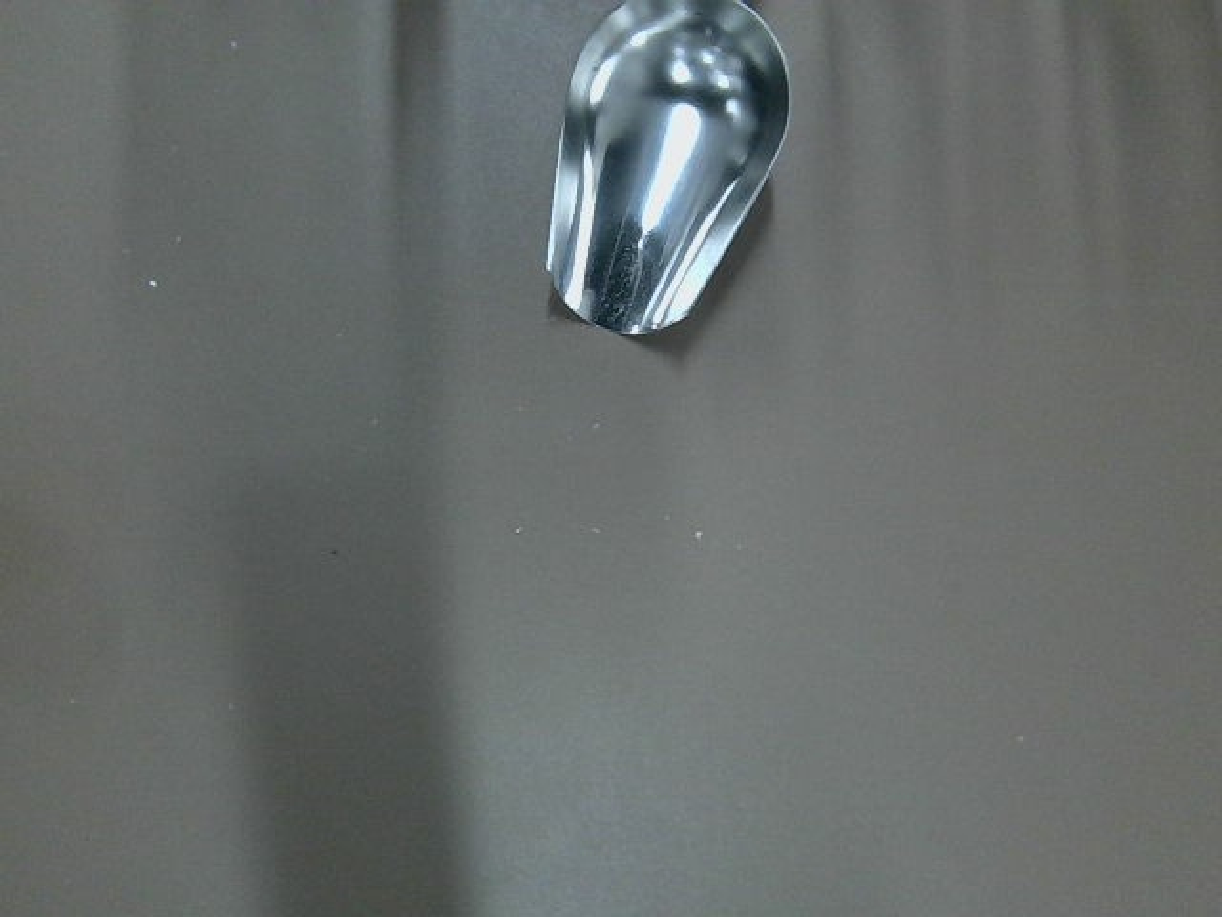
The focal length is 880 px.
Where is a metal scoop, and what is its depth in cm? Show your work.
Pixel: (676, 113)
Edge pixels: (559, 147), (765, 180)
Size in the image = sqrt((765 - 559)^2 + (180 - 147)^2) = 209 px
Actual size ≈ 9.2 cm
Depth = focal length * actual size / size in the image = 880 * 9.2 / 209 = 38.7 cm
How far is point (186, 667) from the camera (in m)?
0.394
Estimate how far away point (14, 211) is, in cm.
40.2
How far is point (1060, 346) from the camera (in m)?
0.424
